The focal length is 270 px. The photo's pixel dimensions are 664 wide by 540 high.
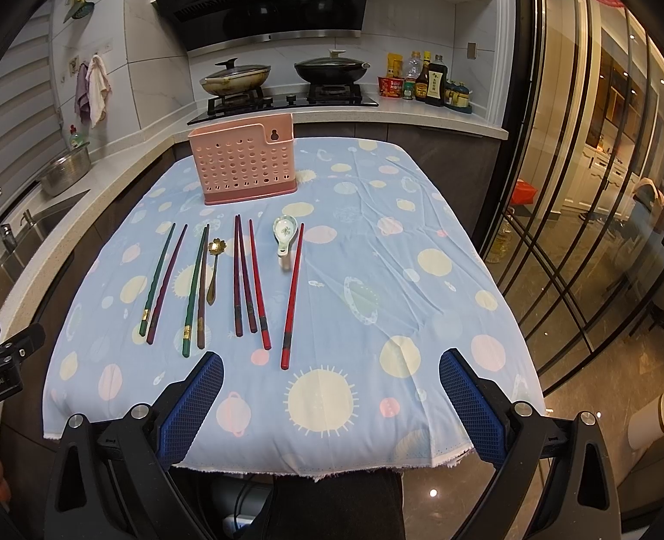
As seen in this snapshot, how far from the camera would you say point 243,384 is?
234mm

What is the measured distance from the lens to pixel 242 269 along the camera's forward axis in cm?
34.2

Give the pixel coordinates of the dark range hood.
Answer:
(266, 14)

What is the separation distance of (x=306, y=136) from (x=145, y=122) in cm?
66.6

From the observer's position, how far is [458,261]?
14.14 inches

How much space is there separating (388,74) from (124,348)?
152.0 centimetres

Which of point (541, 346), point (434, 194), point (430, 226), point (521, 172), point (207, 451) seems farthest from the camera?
point (541, 346)

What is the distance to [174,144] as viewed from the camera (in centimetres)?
79.2

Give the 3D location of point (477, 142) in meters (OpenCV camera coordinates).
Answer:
(0.586, -0.519, 0.877)

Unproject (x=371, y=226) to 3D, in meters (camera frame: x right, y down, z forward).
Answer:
(0.060, -0.067, 0.408)

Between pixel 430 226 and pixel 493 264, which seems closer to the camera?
pixel 430 226

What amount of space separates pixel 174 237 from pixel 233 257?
13.9cm

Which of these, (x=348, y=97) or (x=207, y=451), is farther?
(x=348, y=97)

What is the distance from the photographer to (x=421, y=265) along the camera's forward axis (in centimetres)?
35.3

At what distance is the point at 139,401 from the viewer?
205 millimetres

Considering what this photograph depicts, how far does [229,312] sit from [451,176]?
1034 mm

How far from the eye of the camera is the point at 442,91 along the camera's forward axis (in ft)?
3.188

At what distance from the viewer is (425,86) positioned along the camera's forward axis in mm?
1009
